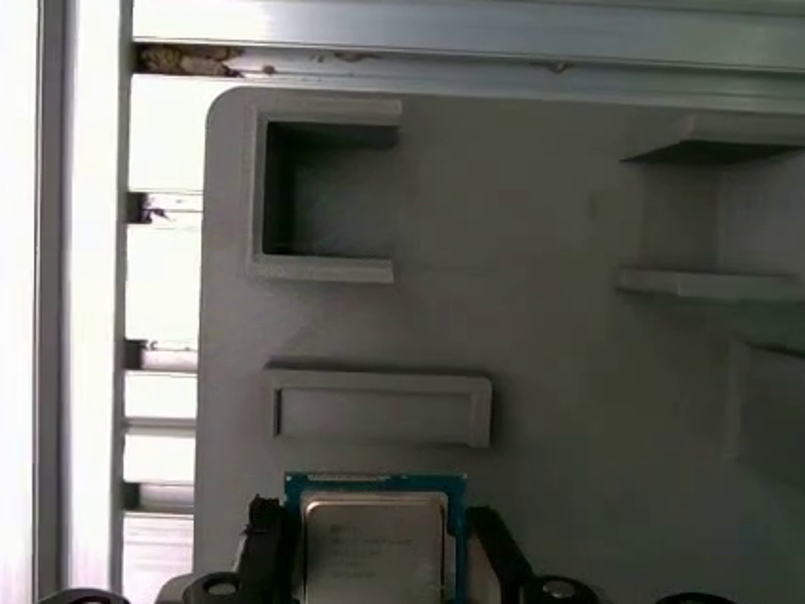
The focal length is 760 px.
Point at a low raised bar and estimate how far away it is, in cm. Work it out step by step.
Location: (378, 407)
Edges: (265, 402), (491, 411)
Apparent span = √((491 - 265)² + (411 - 402)²) = 226 px
Actual span ≈ 5.6 cm
Depth = focal length · actual span / apparent span = 760 · 5.6 / 226 = 18.8 cm
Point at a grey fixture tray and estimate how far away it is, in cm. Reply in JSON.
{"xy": [593, 396], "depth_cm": 19.9}
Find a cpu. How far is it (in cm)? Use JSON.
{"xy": [376, 563], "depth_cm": 15.4}
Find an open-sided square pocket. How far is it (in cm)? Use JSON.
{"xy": [323, 202], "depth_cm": 19.6}
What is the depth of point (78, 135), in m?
0.203
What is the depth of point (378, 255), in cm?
19.7
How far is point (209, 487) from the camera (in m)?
0.201
